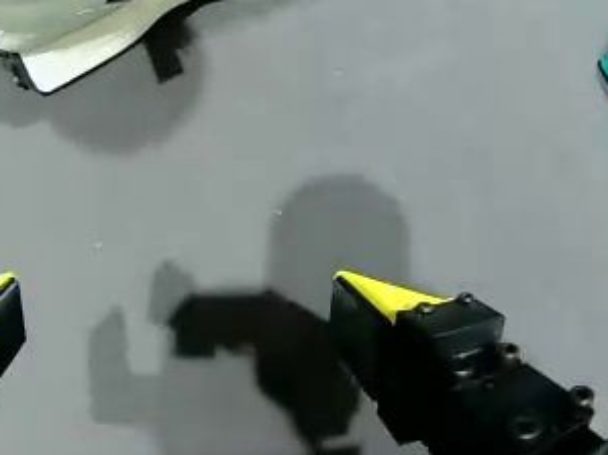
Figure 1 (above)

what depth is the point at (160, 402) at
About 208 millimetres.
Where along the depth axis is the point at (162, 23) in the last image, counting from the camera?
About 237 millimetres.
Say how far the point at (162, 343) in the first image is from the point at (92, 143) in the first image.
About 121 millimetres.
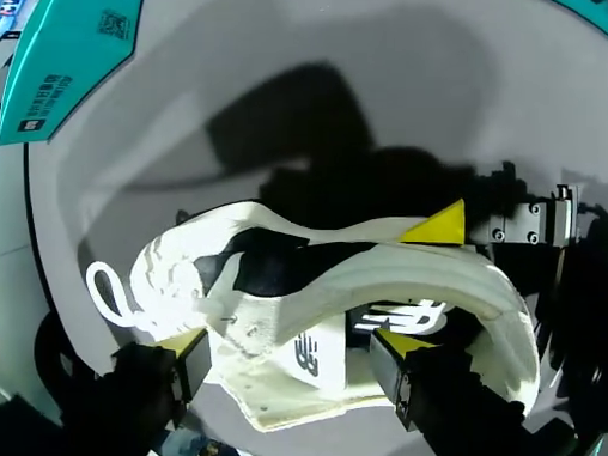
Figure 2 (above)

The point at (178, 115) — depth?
About 198 millimetres.
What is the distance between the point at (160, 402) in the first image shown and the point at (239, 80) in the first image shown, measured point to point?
About 185 millimetres.
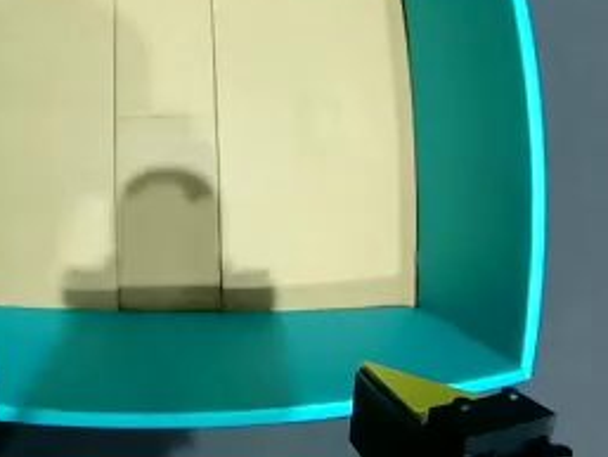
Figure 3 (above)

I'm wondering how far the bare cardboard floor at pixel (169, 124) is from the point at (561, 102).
About 340 millimetres.
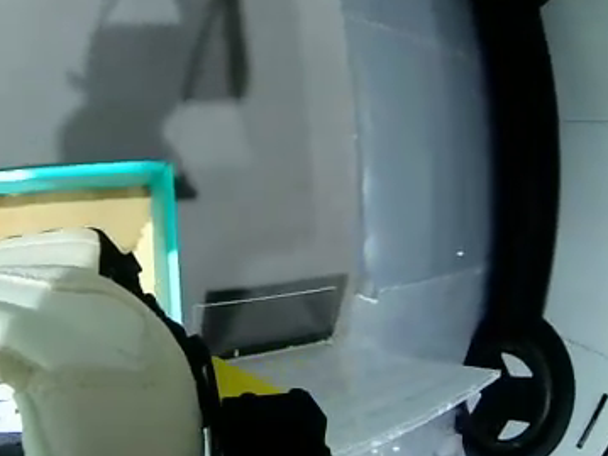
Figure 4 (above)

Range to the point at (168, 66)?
About 375 millimetres.
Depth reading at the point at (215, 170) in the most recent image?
About 420 millimetres.
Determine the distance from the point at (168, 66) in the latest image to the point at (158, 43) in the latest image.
About 34 millimetres.
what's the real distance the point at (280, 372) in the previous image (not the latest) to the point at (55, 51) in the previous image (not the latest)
About 249 millimetres.
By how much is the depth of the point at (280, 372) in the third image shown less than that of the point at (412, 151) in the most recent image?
1333 millimetres.
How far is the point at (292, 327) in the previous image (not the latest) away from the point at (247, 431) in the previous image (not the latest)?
About 107 millimetres.
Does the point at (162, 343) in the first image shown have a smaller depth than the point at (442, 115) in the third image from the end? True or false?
False.
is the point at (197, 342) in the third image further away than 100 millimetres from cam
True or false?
True.
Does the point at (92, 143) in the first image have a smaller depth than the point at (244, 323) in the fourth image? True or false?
True.
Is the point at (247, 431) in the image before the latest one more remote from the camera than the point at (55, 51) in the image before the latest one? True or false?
True.
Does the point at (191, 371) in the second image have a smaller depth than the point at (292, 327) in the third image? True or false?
True.
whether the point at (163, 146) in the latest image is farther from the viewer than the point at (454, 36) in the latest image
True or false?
False.
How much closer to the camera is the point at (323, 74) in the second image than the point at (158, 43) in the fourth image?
206 millimetres.
